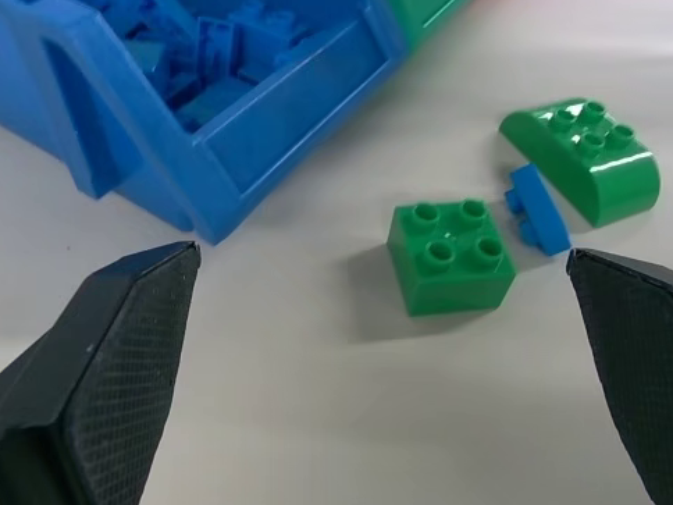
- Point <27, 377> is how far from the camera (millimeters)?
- 62 mm
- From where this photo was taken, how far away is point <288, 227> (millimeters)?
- 204 mm
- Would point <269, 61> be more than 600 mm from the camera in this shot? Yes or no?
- No
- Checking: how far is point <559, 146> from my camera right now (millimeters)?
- 215 mm
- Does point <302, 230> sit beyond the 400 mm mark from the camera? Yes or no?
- No
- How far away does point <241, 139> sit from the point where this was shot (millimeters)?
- 170 mm
